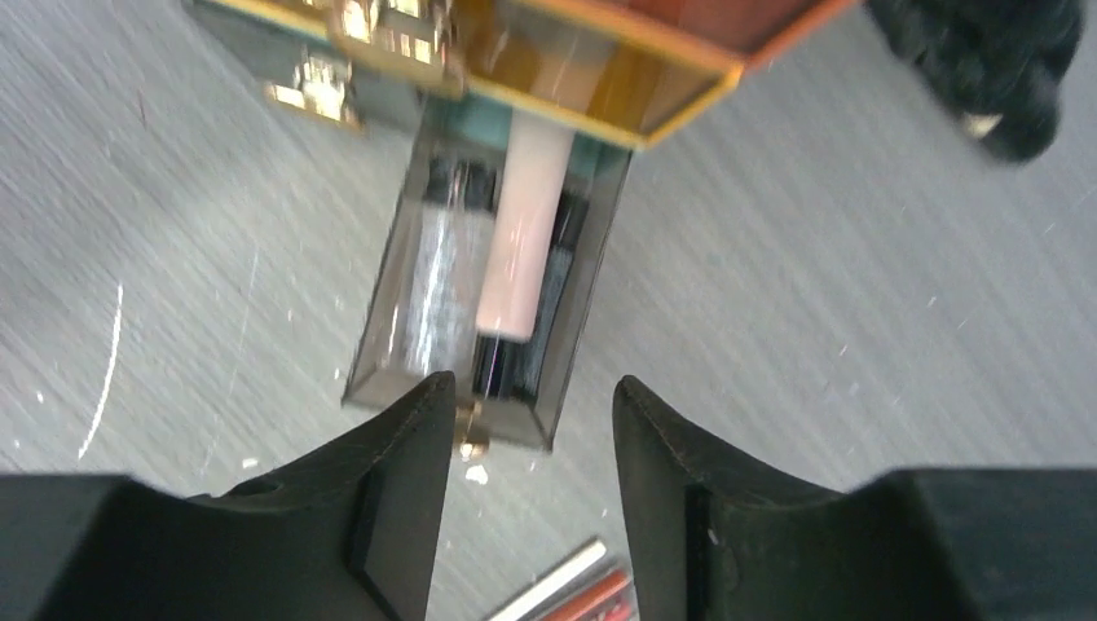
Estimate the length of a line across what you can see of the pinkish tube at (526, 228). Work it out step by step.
Real size ≈ 2.3 cm
Endpoints: (496, 222), (551, 233)
Size in the image = √((551 - 496)² + (233 - 222)²) = 56 px
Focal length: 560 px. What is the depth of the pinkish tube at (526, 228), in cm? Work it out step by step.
Depth = focal length × real size / size in the image = 560 × 2.3 / 56 = 23.0 cm
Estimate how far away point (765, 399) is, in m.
0.291
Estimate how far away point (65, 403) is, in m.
0.247
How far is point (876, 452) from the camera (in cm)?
30.1
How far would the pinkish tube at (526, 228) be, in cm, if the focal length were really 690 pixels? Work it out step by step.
Depth = focal length × real size / size in the image = 690 × 2.3 / 56 = 28.3 cm
